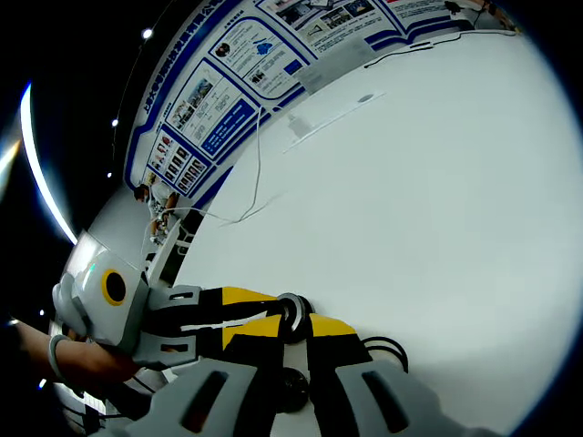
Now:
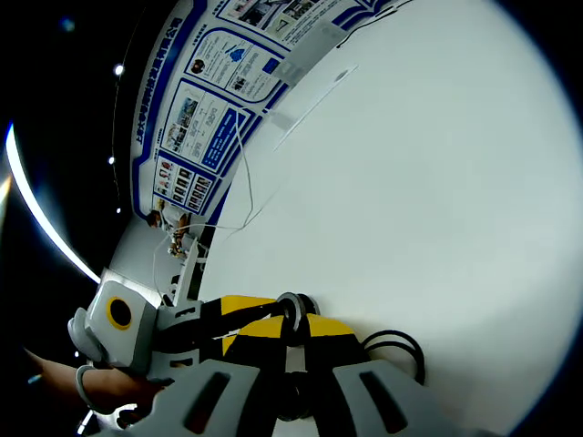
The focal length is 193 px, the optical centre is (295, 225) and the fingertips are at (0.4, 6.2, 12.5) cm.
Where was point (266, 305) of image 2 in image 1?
[267, 302]
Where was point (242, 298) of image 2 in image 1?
[245, 291]
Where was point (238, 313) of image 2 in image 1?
[239, 305]
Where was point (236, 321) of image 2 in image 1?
[237, 313]
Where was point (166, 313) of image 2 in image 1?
[159, 293]
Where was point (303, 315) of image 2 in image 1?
[305, 315]
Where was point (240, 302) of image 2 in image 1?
[243, 295]
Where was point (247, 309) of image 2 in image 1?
[249, 302]
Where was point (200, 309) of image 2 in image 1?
[199, 296]
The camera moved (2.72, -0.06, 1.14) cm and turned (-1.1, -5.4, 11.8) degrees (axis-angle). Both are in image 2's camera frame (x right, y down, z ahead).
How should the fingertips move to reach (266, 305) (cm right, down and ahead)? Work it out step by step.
Match in image 1: (267, 302)
Lens distortion: small
Corrected for the turn = (267, 302) rotated by (1.1, 5.4, -11.8) degrees = (301, 300)
Shift in x = 301 - 266 = 35 px
Pixels from centre = 301 - 295 = 6 px
Depth = (focal length · move right - pixels from centre · move ahead) / shift = (193 · 2.72 - 6 · 1.14) / 35 = (524.96 - 6.84) / 35 = 518.12 / 35 = 14.8 cm
Right of the camera ≈ -2.4 cm
Down from the camera ≈ 6.6 cm
From the fingertips = (right, down, depth) - fingertips = (-2.4, 6.6, 14.8) - (0.4, 6.2, 12.5) = (-2.8, 0.4, 2.3) cm
Between the fingers? no
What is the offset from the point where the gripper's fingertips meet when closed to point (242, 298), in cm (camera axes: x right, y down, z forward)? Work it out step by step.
Match in image 1: (245, 291)
Lens distortion: small
Corrected for the turn = (245, 291) rotated by (1.1, 5.4, -11.8) degrees = (278, 293)
Shift in x = 278 - 242 = 36 px
Pixels from centre = 278 - 295 = -17 px
Depth = (focal length · move right - pixels from centre · move ahead) / shift = (193 · 2.72 - (-17) · 1.14) / 36 = (524.96 - (-19.38)) / 36 = 544.34 / 36 = 15.1 cm
Right of the camera ≈ -4.4 cm
Down from the camera ≈ 6.2 cm
From the fingertips = (right, down, depth) - fingertips = (-4.4, 6.2, 15.1) - (0.4, 6.2, 12.5) = (-4.8, 0.0, 2.6) cm
Between the fingers? no
